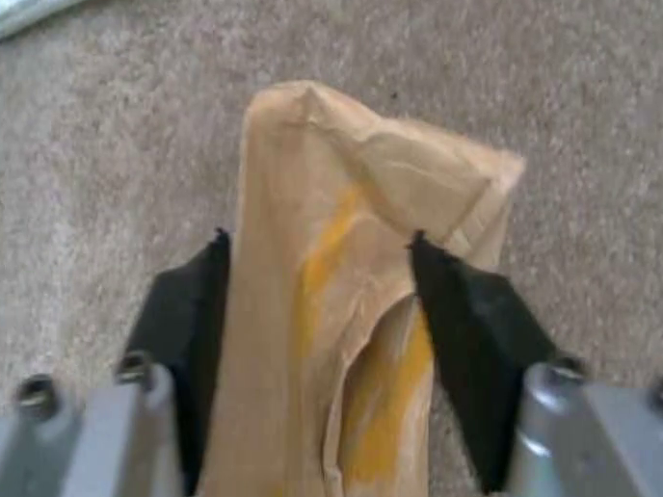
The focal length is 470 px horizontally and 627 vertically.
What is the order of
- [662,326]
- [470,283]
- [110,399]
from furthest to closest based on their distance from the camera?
[662,326], [470,283], [110,399]

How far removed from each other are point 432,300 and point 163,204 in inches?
5.74

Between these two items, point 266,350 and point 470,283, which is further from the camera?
point 266,350

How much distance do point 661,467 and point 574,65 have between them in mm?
173

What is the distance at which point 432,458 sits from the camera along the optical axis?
0.174 meters

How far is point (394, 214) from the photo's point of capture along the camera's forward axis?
6.03 inches

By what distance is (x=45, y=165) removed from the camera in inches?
9.13

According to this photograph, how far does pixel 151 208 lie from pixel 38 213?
6.4 centimetres

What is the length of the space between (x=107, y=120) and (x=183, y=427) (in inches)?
7.42

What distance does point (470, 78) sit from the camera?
0.214m

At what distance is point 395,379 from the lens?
0.163 metres

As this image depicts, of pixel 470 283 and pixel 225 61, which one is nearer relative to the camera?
pixel 470 283

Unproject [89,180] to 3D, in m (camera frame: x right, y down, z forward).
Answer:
(-0.122, -0.026, 0.226)

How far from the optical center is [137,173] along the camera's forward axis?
0.734 feet

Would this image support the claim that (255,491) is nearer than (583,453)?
No

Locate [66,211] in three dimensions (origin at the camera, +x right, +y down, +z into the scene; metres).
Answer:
(-0.133, -0.014, 0.224)

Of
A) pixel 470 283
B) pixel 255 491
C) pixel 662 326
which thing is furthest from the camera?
pixel 662 326

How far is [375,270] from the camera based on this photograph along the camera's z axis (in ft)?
0.519

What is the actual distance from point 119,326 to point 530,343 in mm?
178

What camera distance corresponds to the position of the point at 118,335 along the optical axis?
0.676 feet

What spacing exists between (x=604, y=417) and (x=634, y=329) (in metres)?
0.131

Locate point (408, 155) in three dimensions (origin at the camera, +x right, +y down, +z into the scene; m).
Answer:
(0.023, -0.021, 0.145)

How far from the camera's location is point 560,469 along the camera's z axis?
82mm
